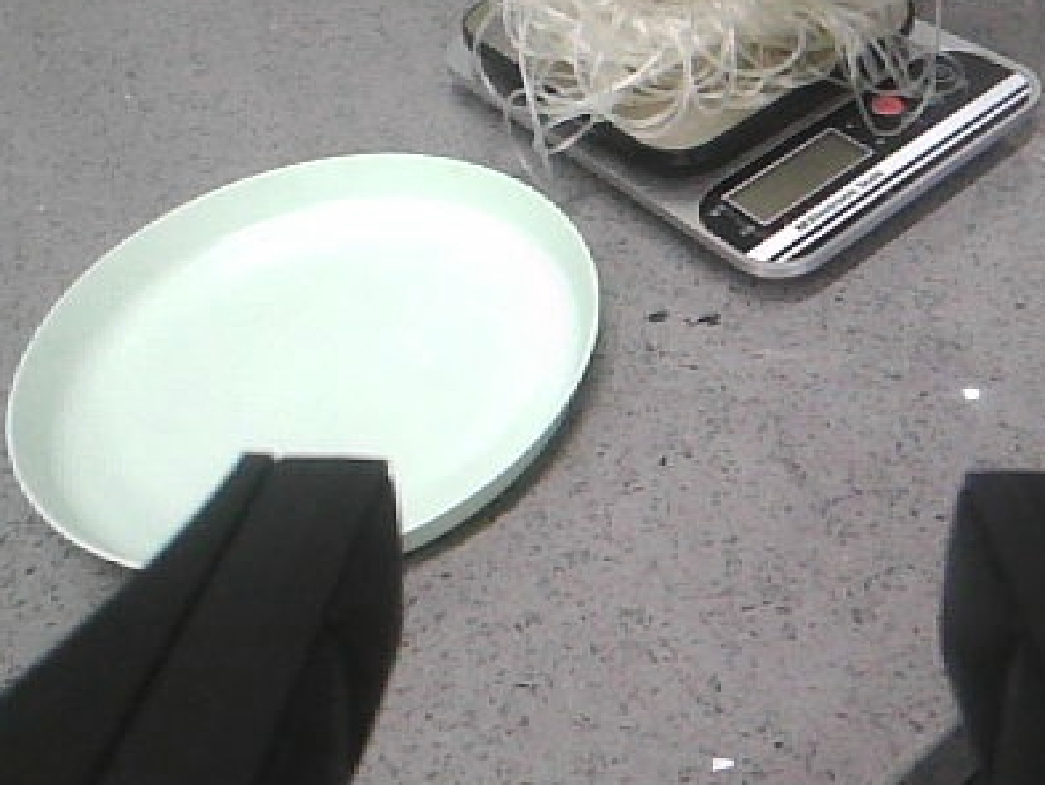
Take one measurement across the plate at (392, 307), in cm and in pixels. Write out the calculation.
Actual size ≈ 18.3 cm
Edges: (16, 374), (595, 340)
Apparent size = √((595 - 16)² + (374 - 340)²) = 580 px
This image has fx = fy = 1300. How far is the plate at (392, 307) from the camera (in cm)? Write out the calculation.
Depth = focal length × actual size / apparent size = 1300 × 18.3 / 580 = 41.0 cm
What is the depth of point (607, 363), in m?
0.419
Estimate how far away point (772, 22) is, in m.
0.465
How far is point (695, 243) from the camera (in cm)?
46.0
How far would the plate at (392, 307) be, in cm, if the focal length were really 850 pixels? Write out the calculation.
Depth = focal length × actual size / apparent size = 850 × 18.3 / 580 = 26.8 cm
